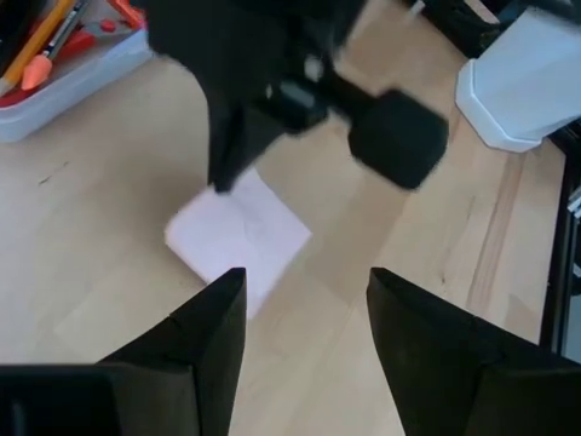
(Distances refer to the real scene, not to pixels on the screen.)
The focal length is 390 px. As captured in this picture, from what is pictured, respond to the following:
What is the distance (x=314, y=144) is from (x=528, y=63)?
269 millimetres

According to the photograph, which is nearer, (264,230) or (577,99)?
(264,230)

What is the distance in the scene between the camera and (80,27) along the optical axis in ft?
0.887

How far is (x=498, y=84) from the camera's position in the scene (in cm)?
46.9

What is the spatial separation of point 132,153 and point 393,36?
0.381 meters

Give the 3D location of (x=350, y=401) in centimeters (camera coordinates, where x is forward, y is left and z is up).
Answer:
(27.4, -4.2, -12.8)

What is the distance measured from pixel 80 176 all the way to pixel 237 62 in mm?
160

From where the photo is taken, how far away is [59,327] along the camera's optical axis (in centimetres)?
20.5

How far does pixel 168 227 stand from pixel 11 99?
0.389ft

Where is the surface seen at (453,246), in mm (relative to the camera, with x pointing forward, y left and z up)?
(395, -160, -28)

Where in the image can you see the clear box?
(11, 73)

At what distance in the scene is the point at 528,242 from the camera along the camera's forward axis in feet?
1.528

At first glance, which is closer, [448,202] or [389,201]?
[389,201]

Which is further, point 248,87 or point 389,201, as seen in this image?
point 389,201

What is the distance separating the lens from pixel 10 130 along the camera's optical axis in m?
0.220

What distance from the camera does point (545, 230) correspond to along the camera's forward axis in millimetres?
496

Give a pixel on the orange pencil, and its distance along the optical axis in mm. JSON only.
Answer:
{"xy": [35, 44], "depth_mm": 234}

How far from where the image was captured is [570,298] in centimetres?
45.7

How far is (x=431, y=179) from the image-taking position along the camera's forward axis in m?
0.420
